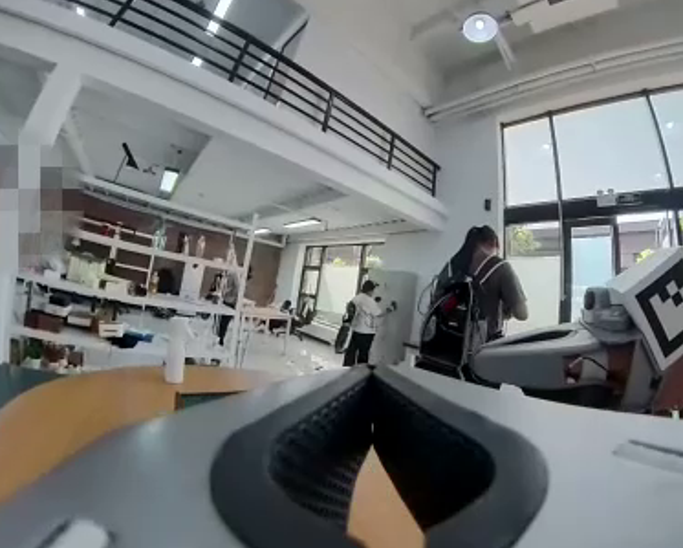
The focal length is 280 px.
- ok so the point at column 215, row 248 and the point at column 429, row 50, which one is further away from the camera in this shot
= point at column 215, row 248
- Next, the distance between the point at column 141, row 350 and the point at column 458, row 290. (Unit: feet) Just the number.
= 8.1
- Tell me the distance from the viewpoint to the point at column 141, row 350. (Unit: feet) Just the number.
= 6.9
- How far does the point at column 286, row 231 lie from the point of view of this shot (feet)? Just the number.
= 21.7
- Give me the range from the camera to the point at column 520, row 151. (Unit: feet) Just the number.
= 12.9
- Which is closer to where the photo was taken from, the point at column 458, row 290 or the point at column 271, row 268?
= point at column 458, row 290
